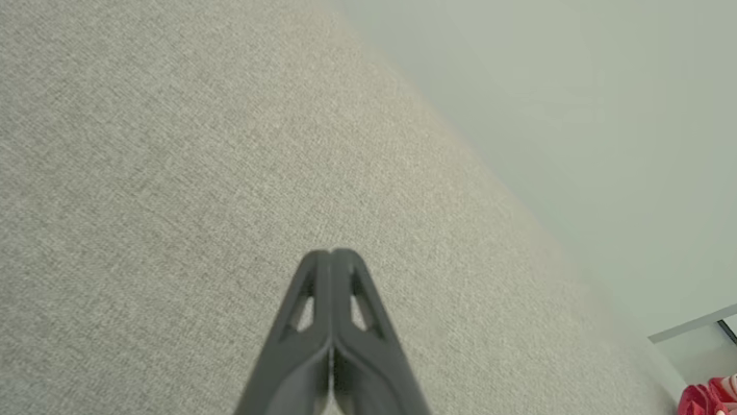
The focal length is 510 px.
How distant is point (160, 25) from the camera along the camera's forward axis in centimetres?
23.6

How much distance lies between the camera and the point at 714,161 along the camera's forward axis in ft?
2.549

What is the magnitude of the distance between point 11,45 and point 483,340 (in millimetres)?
269

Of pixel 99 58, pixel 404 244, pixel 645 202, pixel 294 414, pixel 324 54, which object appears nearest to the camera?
pixel 294 414

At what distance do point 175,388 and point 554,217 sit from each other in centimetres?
80.4

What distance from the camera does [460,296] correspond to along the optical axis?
30.1cm

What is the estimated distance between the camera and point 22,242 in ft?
0.489

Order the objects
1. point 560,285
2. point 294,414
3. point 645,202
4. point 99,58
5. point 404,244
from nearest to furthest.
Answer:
point 294,414 < point 99,58 < point 404,244 < point 560,285 < point 645,202

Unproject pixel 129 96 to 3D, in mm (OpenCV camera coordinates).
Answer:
(-98, -46, 201)

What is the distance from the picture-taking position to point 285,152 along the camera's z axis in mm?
252

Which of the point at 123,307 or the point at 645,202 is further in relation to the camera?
the point at 645,202

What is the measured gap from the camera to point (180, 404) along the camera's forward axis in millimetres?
162

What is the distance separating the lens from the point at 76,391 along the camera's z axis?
143 millimetres

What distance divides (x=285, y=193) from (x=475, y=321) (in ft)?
0.456

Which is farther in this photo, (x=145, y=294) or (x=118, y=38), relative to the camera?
(x=118, y=38)

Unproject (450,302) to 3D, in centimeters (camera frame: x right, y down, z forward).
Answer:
(4.6, 5.4, 29.0)

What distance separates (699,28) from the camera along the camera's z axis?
68.6 cm

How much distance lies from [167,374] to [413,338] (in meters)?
0.127

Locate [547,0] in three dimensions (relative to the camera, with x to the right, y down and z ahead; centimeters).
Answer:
(23.0, -26.8, 69.7)

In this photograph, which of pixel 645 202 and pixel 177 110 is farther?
pixel 645 202

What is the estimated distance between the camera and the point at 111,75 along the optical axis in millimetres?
200

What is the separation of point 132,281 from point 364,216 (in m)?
0.134

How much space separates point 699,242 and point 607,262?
13.5 cm
